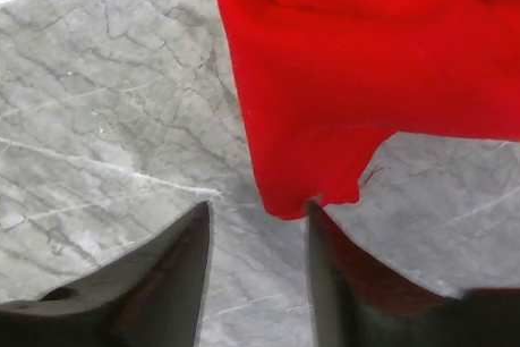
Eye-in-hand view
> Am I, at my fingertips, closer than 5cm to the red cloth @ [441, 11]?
Nope
